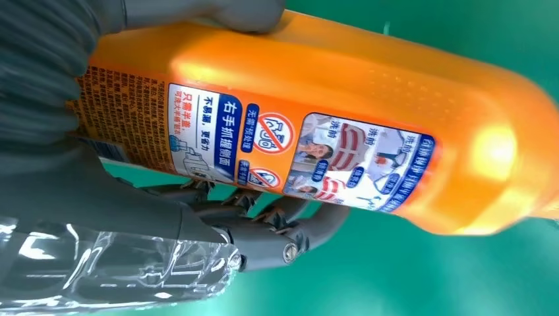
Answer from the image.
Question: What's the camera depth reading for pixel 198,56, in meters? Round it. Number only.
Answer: 0.10

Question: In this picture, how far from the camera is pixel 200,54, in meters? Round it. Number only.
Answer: 0.10

